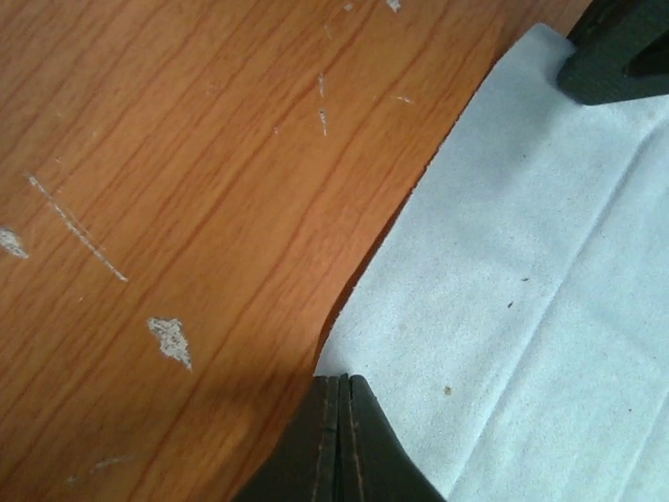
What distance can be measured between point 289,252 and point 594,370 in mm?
94

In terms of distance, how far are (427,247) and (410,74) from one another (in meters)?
0.046

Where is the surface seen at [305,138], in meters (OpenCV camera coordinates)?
(-0.006, -0.028, 0.100)

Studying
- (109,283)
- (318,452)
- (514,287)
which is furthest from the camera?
(514,287)

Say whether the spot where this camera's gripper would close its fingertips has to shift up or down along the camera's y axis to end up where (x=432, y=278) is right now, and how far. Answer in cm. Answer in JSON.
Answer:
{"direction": "up", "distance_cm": 2.8}

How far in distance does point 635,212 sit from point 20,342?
0.536 feet

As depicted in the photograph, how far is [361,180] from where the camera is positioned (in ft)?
0.336

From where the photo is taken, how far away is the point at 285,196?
9.8 cm

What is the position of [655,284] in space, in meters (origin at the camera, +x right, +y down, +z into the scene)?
(0.099, 0.010, 0.123)

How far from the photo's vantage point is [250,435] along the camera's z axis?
0.093m

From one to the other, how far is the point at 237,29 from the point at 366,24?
33 millimetres

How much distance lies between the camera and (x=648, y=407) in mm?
120

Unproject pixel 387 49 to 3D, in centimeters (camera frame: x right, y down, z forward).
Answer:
(1.5, -5.3, 10.6)

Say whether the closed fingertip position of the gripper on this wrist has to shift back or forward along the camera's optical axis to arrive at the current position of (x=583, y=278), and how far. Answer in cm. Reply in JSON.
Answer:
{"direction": "forward", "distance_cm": 2.2}

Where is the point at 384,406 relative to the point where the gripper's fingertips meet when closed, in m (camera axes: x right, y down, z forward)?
(0.012, 0.003, 0.006)

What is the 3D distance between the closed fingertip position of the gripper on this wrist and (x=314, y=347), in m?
0.013

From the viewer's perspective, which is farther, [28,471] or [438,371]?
[438,371]

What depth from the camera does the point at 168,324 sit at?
90 mm

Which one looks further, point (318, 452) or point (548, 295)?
point (548, 295)

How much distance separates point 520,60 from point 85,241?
0.122m

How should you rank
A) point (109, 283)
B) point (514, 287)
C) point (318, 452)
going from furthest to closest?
point (514, 287)
point (109, 283)
point (318, 452)

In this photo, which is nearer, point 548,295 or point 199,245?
point 199,245

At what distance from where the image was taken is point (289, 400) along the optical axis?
96 mm

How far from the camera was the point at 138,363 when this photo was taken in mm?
88

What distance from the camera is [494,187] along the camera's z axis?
11.1 centimetres

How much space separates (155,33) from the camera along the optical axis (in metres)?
0.092

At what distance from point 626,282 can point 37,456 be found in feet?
0.513
